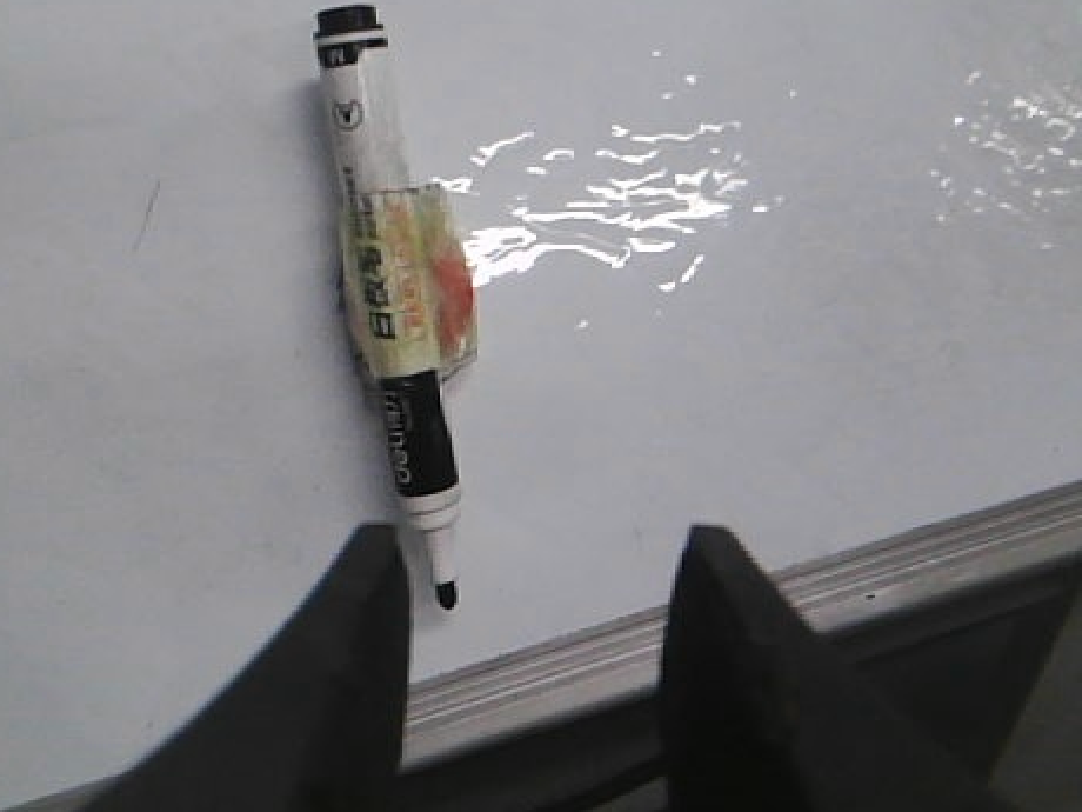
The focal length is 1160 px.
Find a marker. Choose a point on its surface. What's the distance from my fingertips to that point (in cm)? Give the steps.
Where the fingertips would meet: at (534, 607), depth: about 11.6 cm
Marker: at (386, 276), depth: about 24.7 cm
Ahead = object depth - fingertip depth = 24.7 - 11.6 = 13.1 cm
Right of the fingertips: about -3.2 cm
Down from the fingertips: about -3.3 cm
Distance = sqrt(ahead^2 + right^2 + down^2) = sqrt(13.1^2 + (-3.2)^2 + (-3.3)^2) = 13.9 cm
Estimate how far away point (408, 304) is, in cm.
24.9
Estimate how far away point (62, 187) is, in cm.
25.8
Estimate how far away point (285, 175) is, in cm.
26.8
